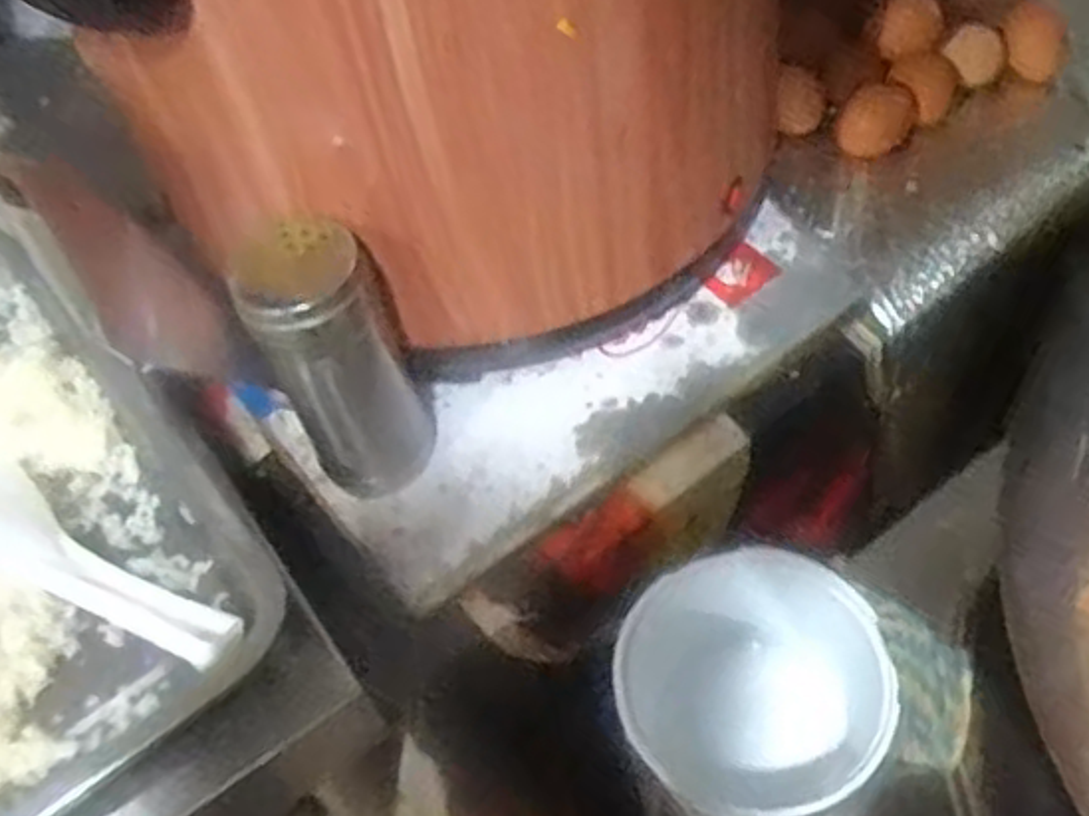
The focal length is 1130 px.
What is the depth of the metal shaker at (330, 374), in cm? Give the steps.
Opposite edges: (270, 221), (404, 486)
Real size: about 15.3 cm
Size in pixels = sqrt((404 - 270)^2 + (486 - 221)^2) = 297 px
Distance from the camera = focal length * real size / size in pixels = 1130 * 15.3 / 297 = 58.2 cm
